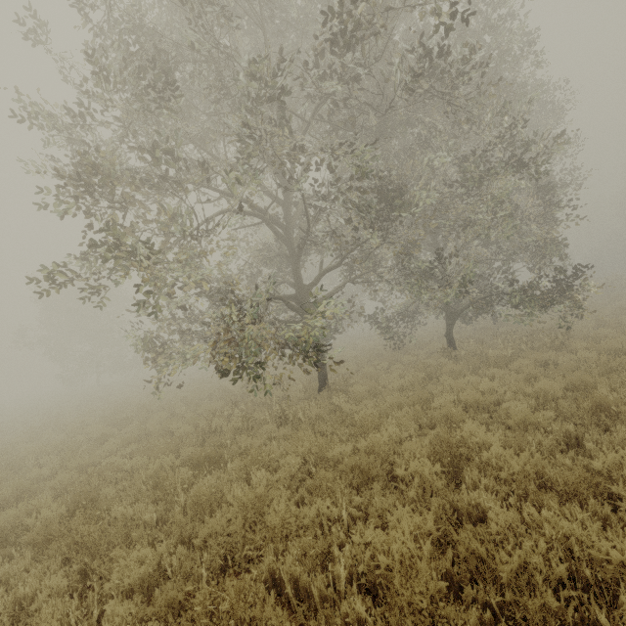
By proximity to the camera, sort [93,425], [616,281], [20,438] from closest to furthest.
[93,425] → [20,438] → [616,281]

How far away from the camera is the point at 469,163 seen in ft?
30.2

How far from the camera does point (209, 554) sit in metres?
4.00

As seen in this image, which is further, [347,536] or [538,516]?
[347,536]

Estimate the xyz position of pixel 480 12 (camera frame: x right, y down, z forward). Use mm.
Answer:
(5602, -10045, 10453)

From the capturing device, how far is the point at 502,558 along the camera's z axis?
8.84 feet

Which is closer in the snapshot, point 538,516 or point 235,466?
point 538,516

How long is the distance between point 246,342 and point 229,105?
7.04 m

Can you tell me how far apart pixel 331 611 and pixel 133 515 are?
425cm

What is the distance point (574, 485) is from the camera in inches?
146

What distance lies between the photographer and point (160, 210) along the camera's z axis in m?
7.50

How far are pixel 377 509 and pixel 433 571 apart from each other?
1.38 meters

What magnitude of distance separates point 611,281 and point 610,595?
31.3m

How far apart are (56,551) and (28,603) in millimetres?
881

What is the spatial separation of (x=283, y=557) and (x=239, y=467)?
2.83 meters

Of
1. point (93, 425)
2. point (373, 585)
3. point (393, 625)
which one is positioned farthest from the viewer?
point (93, 425)

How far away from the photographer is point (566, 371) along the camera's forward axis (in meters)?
7.94

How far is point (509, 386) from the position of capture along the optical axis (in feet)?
25.5

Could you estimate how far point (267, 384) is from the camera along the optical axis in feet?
24.8

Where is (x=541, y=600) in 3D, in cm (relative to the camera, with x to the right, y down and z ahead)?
(178, 224, 245)

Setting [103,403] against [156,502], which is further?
[103,403]

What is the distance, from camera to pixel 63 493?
23.3 feet

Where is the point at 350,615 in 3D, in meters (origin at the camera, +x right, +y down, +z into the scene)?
(0.33, 2.66, 2.75)
